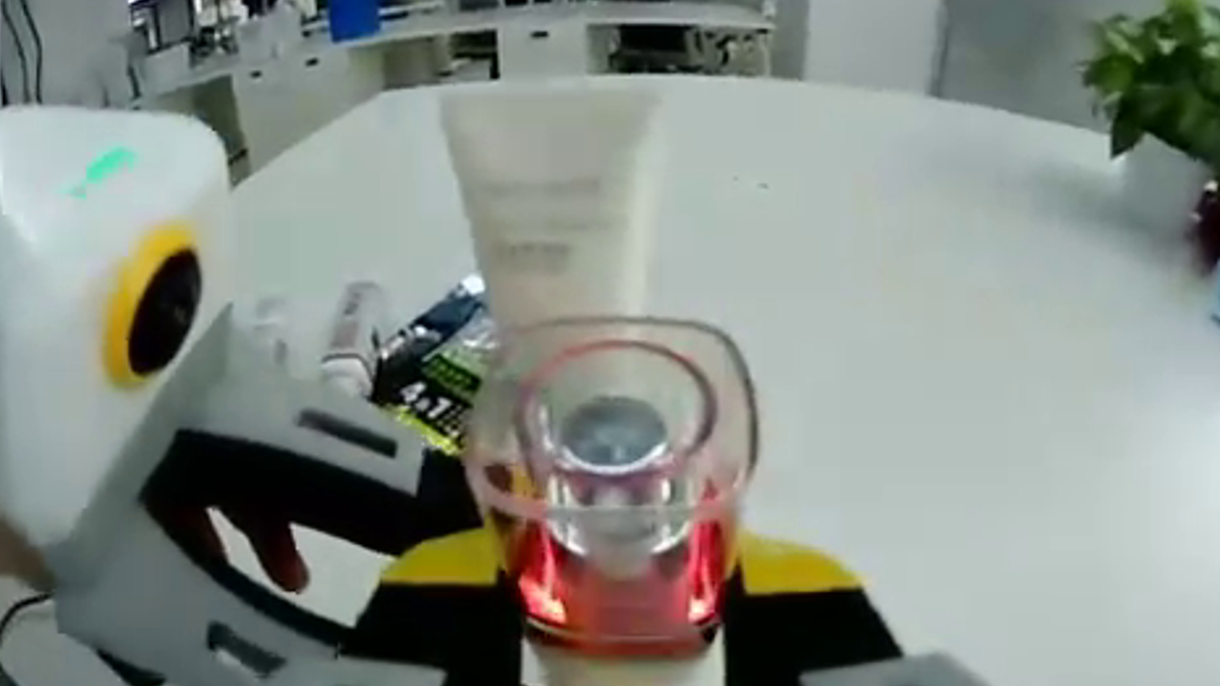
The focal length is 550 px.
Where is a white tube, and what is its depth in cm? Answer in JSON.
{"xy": [553, 166], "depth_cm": 14.3}
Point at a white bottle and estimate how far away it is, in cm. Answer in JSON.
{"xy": [359, 318], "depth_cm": 31.6}
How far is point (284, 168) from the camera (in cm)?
68.6
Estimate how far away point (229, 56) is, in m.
2.55
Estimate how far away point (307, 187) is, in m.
0.61
